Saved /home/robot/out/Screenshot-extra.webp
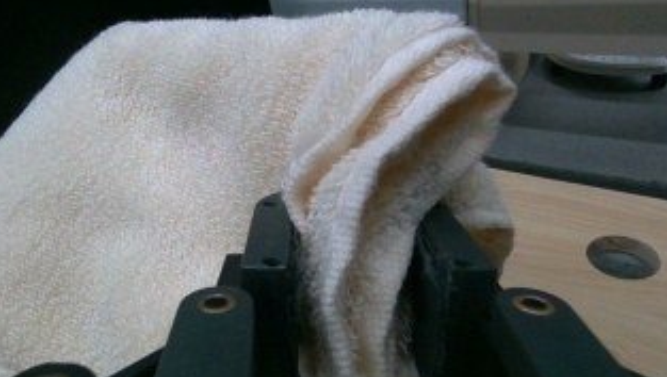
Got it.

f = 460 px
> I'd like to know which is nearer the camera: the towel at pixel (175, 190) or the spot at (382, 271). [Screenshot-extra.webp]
the spot at (382, 271)
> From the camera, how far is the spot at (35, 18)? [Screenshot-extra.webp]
The spot at (35, 18) sits about 1.012 m away.
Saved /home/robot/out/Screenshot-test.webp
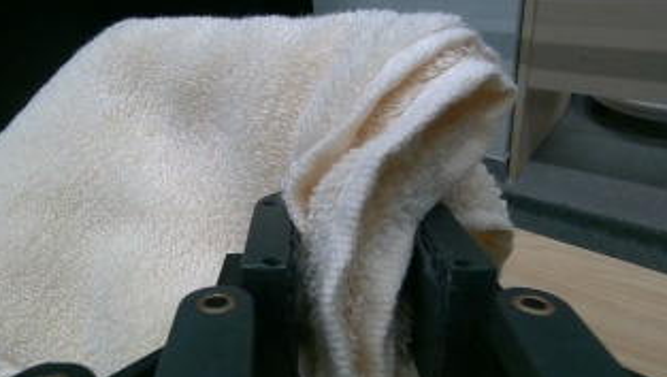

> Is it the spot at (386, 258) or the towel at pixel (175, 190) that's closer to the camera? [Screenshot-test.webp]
Going with the spot at (386, 258).
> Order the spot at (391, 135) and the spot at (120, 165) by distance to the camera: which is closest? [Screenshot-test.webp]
Pretty sure it's the spot at (391, 135).
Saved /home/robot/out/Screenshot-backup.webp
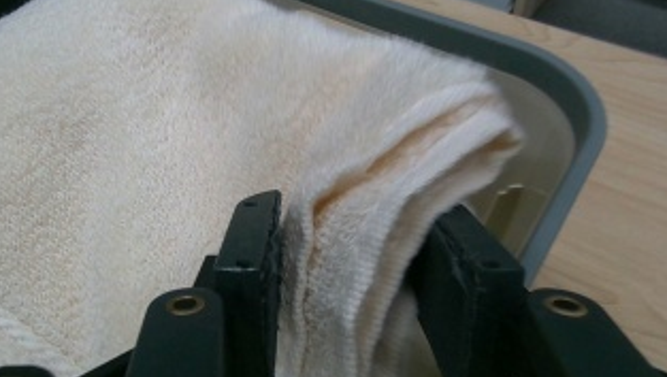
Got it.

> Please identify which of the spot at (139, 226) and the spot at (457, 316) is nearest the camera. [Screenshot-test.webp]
The nearer one is the spot at (457, 316).
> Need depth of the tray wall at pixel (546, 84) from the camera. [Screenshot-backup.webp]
Approximately 0.158 m.
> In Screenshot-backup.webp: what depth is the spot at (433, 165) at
I'd say 0.094 m.
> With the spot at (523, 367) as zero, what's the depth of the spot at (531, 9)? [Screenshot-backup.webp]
1.292 m farther.
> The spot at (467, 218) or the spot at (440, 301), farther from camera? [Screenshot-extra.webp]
The spot at (467, 218) sits farther back.
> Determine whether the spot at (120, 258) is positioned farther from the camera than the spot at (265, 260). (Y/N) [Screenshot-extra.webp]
Y.
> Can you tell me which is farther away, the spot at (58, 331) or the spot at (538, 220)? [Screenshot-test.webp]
My answer is the spot at (538, 220).
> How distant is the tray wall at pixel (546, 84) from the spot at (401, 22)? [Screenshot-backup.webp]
About 0.058 m, straight-line.
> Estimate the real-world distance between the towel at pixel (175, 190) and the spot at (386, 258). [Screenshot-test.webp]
My estimate is 0.050 m.
